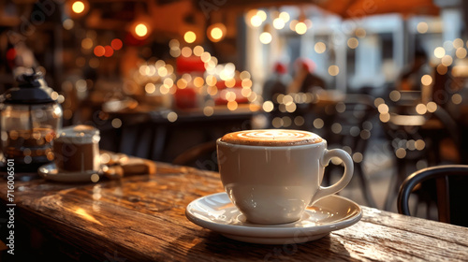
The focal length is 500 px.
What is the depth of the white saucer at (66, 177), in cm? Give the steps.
Edges: (37, 170), (99, 178)
Actual size ~ 15.5 cm
Size in pixels = sqrt((99 - 37)**2 + (178 - 170)**2) = 63 px
Depth = focal length * actual size / size in pixels = 500 * 15.5 / 63 = 123.0 cm
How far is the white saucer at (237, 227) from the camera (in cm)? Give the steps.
Edges: (185, 214), (362, 217)
Actual size ~ 28.6 cm
Size in pixels = sqrt((362 - 185)**2 + (217 - 214)**2) = 177 px
Depth = focal length * actual size / size in pixels = 500 * 28.6 / 177 = 80.8 cm
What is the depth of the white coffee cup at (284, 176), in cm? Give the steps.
Edges: (219, 173), (353, 173)
Actual size ~ 20.9 cm
Size in pixels = 353 - 219 = 134 px
Depth = focal length * actual size / size in pixels = 500 * 20.9 / 134 = 78.0 cm
